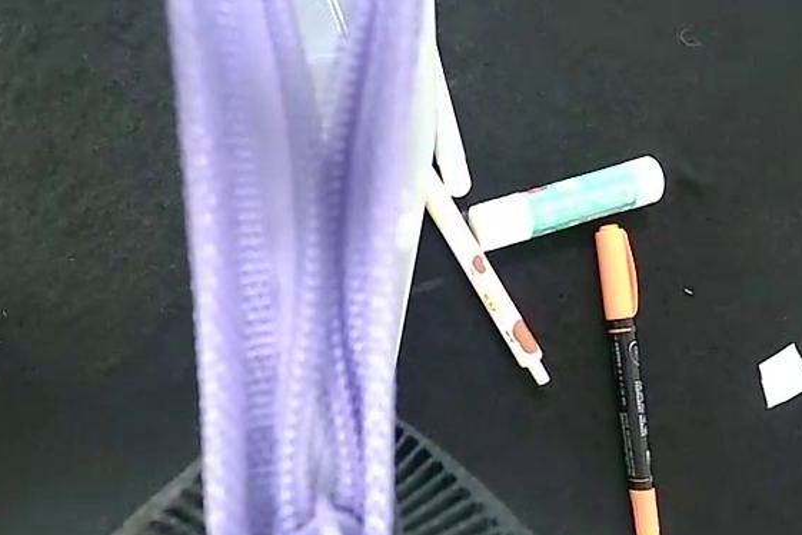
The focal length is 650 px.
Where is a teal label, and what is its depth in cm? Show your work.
Position in the image: (568, 203)
Edge pixels: (530, 214), (635, 184)
Apparent size = sqrt((635 - 530)^2 + (214 - 184)^2) = 109 px
Real size ≈ 4.6 cm
Distance from the camera = focal length * real size / apparent size = 650 * 4.6 / 109 = 27.4 cm
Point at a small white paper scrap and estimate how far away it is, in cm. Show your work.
Position in the image: (785, 374)
Edge pixels: (769, 358), (793, 397)
Apparent size = sqrt((793 - 769)^2 + (397 - 358)^2) = 46 px
Real size ≈ 2.1 cm
Distance from the camera = focal length * real size / apparent size = 650 * 2.1 / 46 = 29.7 cm
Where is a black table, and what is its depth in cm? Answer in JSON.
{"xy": [47, 285], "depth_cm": 25.9}
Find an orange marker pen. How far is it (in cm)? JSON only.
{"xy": [628, 386], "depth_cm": 27.8}
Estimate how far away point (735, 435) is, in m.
0.287
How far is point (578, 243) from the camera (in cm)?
28.0
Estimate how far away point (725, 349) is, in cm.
28.6
